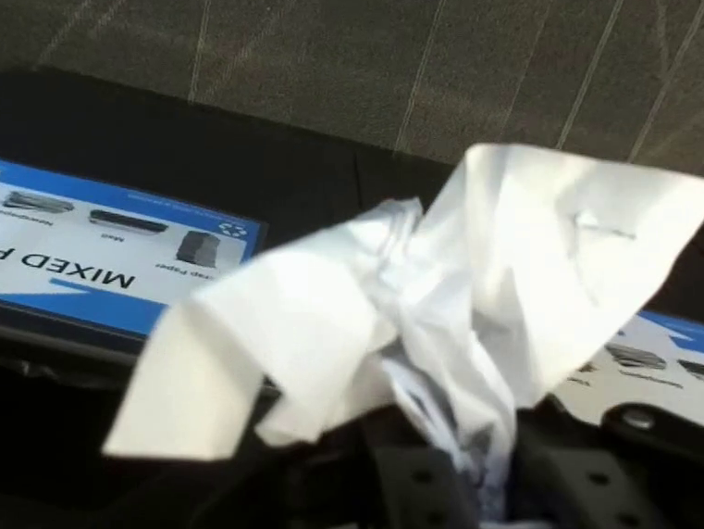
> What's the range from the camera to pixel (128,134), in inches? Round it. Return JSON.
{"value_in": 28}
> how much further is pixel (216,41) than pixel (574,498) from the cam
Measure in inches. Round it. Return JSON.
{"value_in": 32}
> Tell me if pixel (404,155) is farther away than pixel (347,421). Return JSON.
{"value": true}
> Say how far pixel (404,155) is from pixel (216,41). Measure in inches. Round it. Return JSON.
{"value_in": 12}
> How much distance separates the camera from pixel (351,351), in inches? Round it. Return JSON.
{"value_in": 5}
